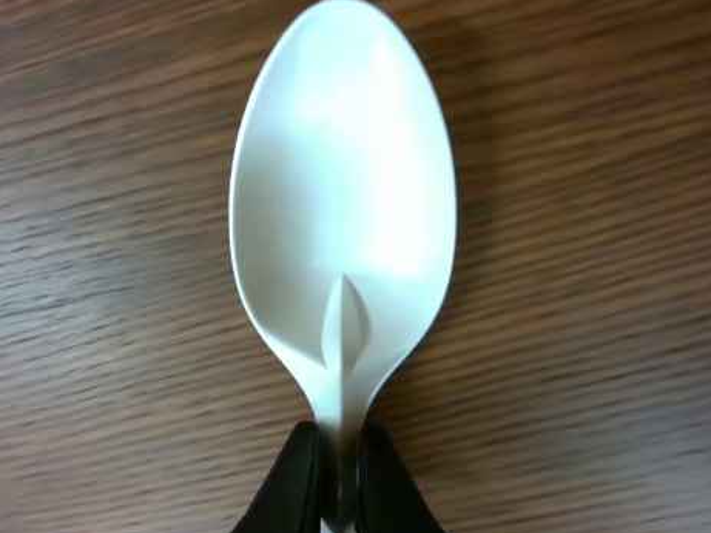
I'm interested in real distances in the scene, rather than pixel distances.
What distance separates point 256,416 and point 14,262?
5.9 cm

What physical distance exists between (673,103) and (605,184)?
17 mm

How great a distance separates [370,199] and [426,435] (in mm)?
47

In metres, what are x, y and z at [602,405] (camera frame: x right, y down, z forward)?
(0.046, 0.026, 0.094)

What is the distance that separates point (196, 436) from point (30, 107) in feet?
0.243

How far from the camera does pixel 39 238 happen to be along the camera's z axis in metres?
0.099

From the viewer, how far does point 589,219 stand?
0.295 ft

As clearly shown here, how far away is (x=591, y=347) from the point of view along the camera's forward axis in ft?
0.305

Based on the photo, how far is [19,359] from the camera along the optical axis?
0.338ft

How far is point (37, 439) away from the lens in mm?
105

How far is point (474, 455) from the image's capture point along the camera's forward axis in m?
0.097

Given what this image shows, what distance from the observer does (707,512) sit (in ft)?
0.312

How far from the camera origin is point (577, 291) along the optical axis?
0.301 ft

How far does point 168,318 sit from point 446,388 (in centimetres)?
5.6

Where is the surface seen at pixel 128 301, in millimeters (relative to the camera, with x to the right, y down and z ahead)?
(-46, 7, 99)

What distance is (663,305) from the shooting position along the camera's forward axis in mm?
91

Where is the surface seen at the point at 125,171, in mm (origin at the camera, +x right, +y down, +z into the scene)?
(-45, -19, 96)

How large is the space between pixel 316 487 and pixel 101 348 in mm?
55
